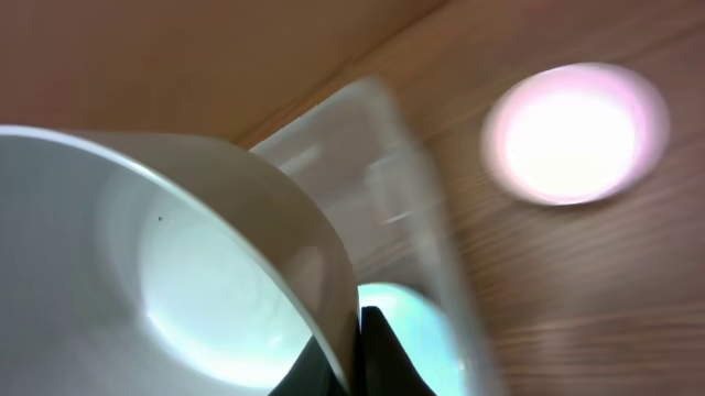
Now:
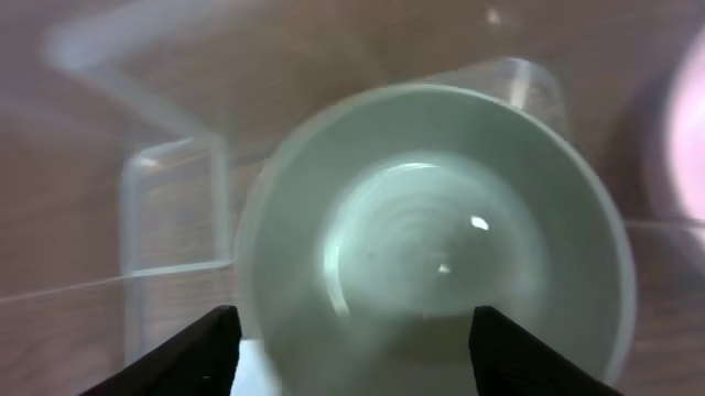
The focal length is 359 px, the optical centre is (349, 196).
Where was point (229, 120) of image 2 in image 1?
[342, 164]
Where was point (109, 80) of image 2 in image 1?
[284, 155]
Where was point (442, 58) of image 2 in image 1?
[429, 124]
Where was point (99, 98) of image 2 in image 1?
[280, 164]
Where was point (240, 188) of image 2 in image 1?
[350, 193]
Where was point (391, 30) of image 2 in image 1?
[408, 115]
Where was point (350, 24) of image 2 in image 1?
[390, 115]
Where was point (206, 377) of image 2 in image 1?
on the gripper
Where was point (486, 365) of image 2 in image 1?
on the gripper
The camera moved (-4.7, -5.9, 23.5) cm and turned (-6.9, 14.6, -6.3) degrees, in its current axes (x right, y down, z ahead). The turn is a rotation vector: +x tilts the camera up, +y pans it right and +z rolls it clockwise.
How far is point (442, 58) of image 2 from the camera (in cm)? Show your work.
Match in image 1: (429, 124)
Lens distortion: small
Corrected for the turn = (429, 124) rotated by (6.9, -14.6, 6.3) degrees = (347, 84)
Shift in x = 347 - 442 = -95 px
Pixels from centre = 347 - 349 = -2 px
Depth = (focal length · move right - pixels from centre · move ahead) / shift = (359 · (-4.7) - (-2) · 23.5) / (-95) = (-1687.3 - (-47)) / (-95) = -1640.3 / (-95) = 17.3 cm
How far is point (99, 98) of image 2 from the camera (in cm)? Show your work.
Match in image 1: (280, 164)
Lens distortion: small
Corrected for the turn = (280, 164) rotated by (6.9, -14.6, 6.3) degrees = (183, 101)
Shift in x = 183 - 99 = 84 px
Pixels from centre = 183 - 349 = -166 px
Depth = (focal length · move right - pixels from centre · move ahead) / shift = (359 · (-4.7) - (-166) · 23.5) / 84 = (-1687.3 - (-3901)) / 84 = 2213.7 / 84 = 26.4 cm
